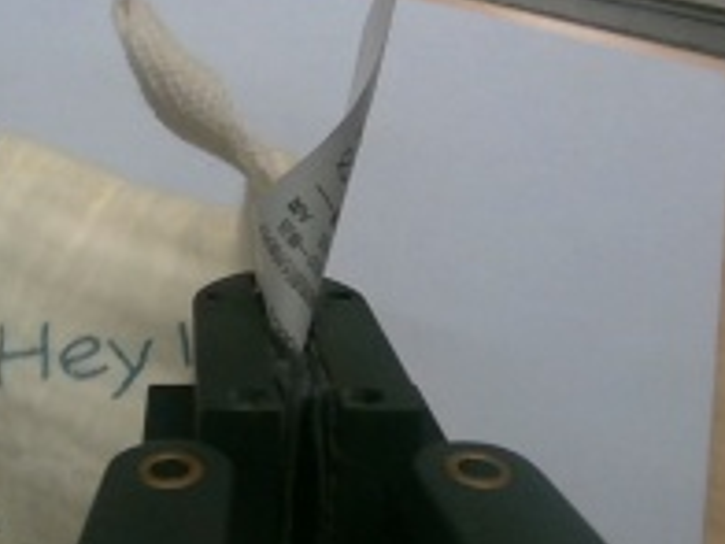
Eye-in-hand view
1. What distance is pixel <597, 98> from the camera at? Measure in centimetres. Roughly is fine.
33cm
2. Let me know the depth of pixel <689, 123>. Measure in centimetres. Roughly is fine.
33cm
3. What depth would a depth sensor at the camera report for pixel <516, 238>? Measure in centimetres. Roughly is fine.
28cm
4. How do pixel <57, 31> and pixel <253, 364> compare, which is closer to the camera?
Pixel <253, 364>
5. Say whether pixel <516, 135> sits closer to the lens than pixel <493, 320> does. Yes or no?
No
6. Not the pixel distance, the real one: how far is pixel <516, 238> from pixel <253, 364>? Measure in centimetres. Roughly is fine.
20cm
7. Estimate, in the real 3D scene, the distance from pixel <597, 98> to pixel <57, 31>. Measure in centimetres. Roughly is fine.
21cm
